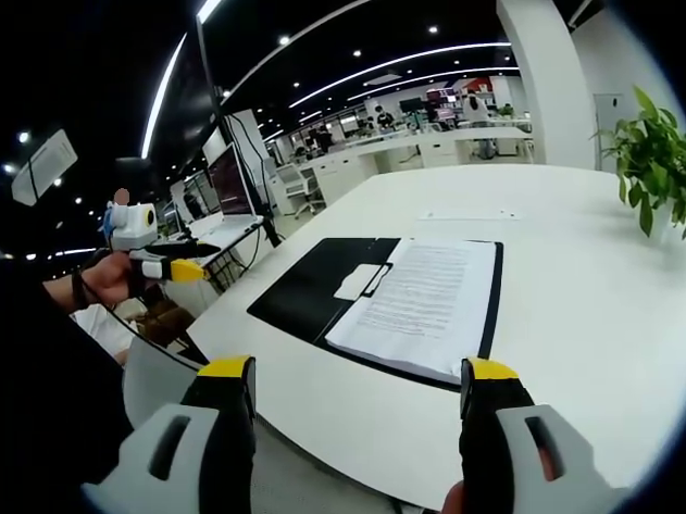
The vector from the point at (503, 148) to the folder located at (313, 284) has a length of 504.0 centimeters.
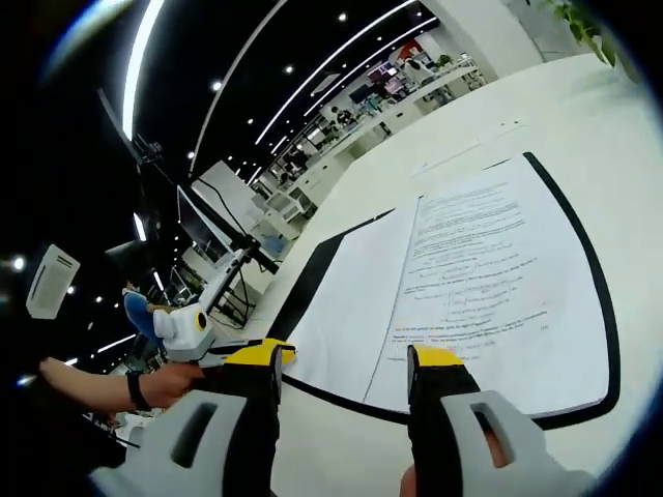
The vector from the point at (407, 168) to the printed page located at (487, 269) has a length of 39.2 centimeters.
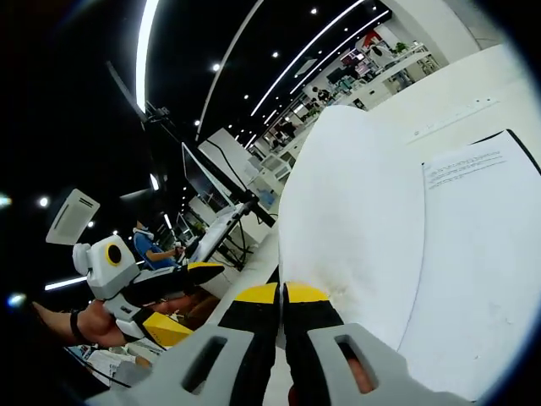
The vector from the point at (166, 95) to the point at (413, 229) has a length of 355.3 centimeters.
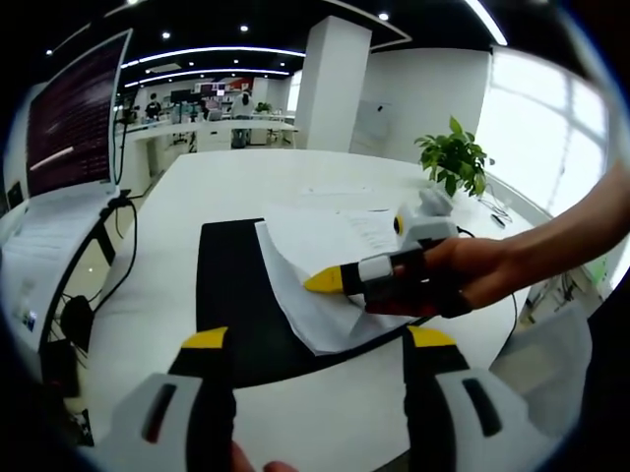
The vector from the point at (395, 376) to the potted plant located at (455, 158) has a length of 90.9 centimeters.
